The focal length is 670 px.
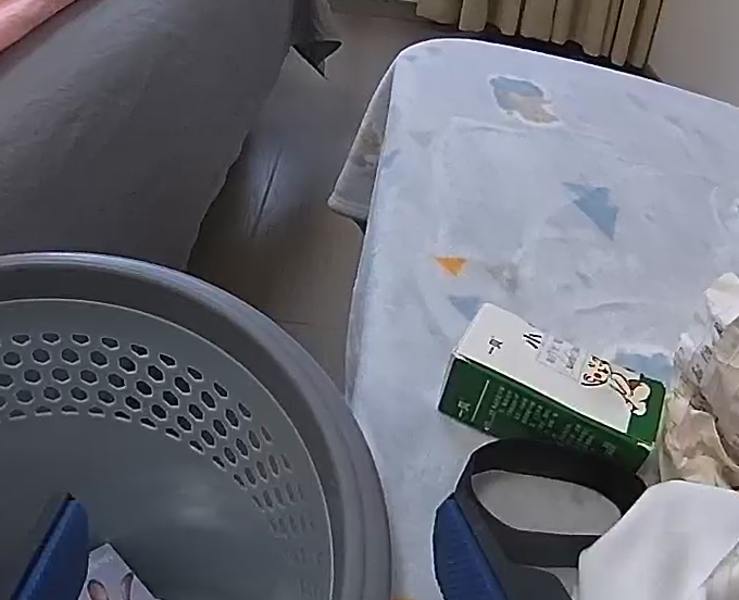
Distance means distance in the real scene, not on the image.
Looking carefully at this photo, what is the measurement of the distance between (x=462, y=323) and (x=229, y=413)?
0.348ft

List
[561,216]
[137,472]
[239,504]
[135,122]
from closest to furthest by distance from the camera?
[239,504] → [137,472] → [561,216] → [135,122]

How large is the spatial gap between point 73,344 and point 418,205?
0.188 metres

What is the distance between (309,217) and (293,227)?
43 millimetres

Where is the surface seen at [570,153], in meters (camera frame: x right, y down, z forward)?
(0.136, -0.098, 0.428)

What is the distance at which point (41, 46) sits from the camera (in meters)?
0.439

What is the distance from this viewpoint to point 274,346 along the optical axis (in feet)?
0.766

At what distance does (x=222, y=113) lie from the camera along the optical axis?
0.744 meters

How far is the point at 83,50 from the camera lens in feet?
1.523

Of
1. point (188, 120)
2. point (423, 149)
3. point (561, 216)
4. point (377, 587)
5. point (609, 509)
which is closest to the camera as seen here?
point (377, 587)

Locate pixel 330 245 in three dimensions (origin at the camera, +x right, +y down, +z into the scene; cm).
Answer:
(-6.3, -9.1, 110.9)

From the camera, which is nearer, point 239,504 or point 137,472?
point 239,504

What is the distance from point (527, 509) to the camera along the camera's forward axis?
22.0 centimetres

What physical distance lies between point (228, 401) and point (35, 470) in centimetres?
13.7

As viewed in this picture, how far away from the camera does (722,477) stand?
0.212 meters

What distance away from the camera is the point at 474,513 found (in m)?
0.109

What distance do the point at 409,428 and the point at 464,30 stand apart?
1.840 metres

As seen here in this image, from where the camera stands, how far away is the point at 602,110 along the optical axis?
0.499m

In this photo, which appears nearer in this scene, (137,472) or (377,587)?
(377,587)

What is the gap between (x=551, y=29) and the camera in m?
1.851

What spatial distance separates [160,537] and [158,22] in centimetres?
45.9

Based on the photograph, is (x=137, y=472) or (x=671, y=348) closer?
(x=671, y=348)

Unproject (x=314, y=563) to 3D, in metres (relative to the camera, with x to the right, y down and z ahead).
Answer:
(-0.017, 0.091, 0.219)
